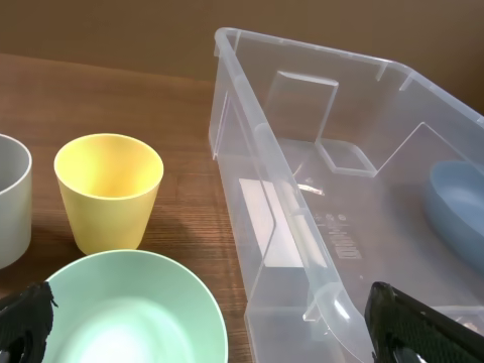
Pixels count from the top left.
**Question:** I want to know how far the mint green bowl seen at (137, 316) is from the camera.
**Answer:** 241 millimeters

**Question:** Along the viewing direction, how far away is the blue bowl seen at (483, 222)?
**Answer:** 330 millimeters

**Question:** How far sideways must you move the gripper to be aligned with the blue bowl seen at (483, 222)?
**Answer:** 277 millimeters right

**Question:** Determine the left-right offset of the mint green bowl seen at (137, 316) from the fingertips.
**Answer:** 54 millimeters left

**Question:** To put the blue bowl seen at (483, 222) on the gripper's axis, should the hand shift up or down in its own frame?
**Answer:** down

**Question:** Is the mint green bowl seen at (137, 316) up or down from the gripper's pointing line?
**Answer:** down

